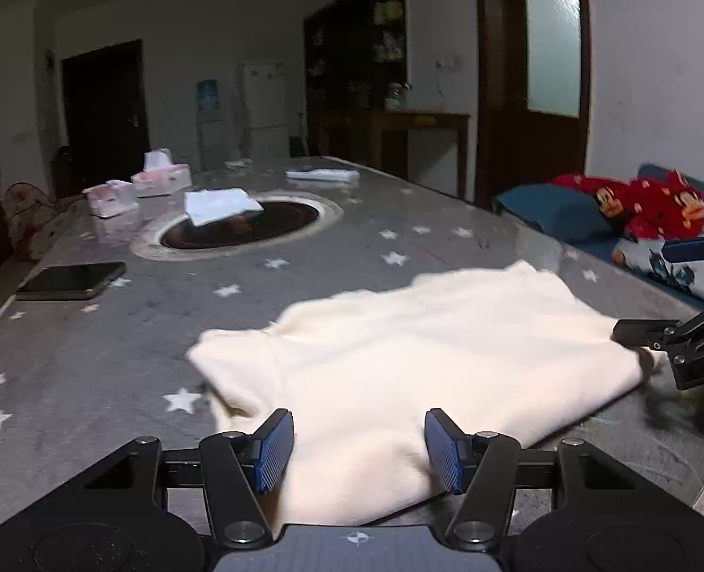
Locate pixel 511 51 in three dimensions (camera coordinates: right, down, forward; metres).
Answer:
(1.031, -1.578, 2.133)

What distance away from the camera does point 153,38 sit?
3.595 m

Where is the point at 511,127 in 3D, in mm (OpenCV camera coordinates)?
(1066, -1098, 2382)

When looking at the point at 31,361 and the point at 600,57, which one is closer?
the point at 31,361

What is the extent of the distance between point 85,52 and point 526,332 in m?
5.298

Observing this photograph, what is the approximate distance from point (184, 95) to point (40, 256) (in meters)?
2.610

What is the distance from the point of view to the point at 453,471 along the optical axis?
0.100m

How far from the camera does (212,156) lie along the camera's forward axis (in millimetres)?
4473

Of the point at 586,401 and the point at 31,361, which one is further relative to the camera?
the point at 31,361

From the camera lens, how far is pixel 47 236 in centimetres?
256.1

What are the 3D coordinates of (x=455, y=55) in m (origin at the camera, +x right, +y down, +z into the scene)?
(0.703, -1.630, 2.366)

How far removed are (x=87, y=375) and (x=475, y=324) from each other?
0.895ft

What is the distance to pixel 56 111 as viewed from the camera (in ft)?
10.742

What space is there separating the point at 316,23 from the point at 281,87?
0.976 meters

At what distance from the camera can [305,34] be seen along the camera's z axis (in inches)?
170.61

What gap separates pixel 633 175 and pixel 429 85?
1.718 m

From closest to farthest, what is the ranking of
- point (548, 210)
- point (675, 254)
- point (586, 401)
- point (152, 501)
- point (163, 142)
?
point (152, 501) < point (586, 401) < point (675, 254) < point (548, 210) < point (163, 142)

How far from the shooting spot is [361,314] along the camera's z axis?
0.824ft

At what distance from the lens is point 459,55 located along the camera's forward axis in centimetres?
232.3

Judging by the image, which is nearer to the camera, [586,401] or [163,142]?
[586,401]

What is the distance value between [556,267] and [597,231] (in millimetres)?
1170

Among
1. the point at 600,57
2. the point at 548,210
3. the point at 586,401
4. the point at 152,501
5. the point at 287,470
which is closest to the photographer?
the point at 152,501

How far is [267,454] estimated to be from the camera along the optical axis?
0.357 feet
